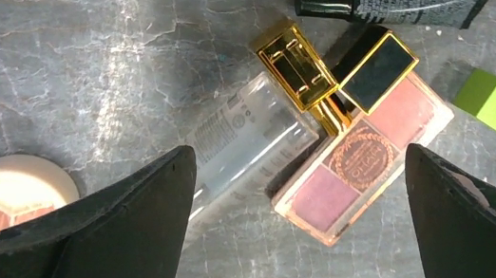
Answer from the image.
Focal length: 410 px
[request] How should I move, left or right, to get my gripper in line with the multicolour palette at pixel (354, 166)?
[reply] Right.
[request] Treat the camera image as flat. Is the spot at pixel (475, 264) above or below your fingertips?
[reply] Below.
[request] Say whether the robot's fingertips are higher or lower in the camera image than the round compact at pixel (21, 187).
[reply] Higher.
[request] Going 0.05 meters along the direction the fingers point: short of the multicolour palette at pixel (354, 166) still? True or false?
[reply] False.
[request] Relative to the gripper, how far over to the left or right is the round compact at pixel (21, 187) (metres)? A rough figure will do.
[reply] 0.13 meters to the left.
